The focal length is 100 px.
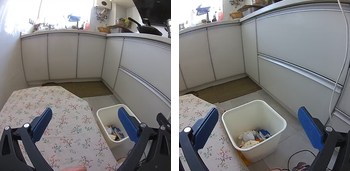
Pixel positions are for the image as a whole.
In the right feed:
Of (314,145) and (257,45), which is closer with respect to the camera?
(314,145)

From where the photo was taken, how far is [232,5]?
3.924 feet

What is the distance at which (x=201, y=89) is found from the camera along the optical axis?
107.9cm

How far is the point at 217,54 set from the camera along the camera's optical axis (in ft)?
3.265

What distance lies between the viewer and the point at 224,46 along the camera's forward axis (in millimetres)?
1006

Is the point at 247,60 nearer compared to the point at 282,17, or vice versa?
the point at 282,17

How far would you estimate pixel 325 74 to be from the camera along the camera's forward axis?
0.375 metres

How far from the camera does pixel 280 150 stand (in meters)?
0.495

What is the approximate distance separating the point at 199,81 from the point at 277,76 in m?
0.924

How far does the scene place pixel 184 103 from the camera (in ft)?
1.480

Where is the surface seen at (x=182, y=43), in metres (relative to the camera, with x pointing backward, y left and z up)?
(-0.715, 0.864, 0.439)

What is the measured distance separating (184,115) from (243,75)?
999 millimetres

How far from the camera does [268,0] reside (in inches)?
41.70

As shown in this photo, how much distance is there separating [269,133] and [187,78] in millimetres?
1064

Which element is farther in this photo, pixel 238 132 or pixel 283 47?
pixel 283 47

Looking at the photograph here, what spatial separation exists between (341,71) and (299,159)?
0.497 m

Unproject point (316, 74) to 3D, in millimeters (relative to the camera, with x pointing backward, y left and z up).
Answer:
(-413, -242, 47)
